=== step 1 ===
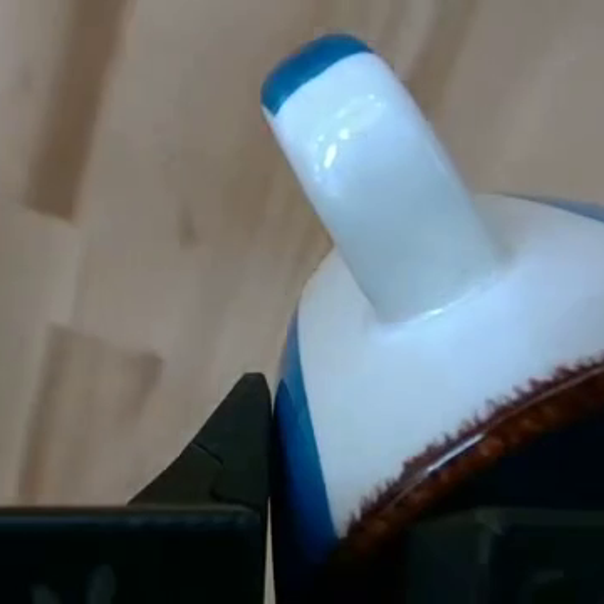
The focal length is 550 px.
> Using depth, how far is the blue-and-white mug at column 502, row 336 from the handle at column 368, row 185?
2.2cm
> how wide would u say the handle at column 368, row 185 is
1.6cm
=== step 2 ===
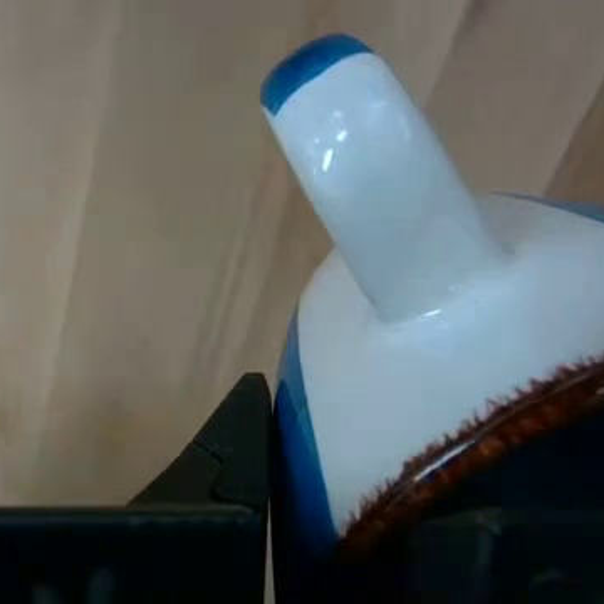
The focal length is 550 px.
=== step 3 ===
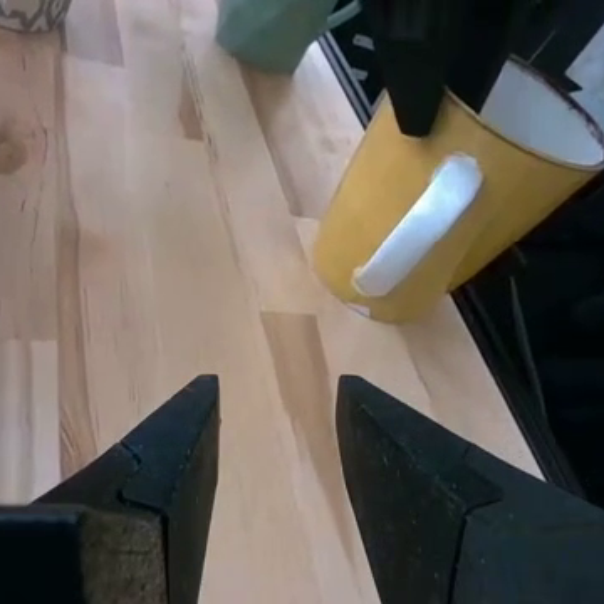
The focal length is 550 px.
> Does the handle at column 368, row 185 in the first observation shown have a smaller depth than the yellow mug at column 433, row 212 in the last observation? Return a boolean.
true
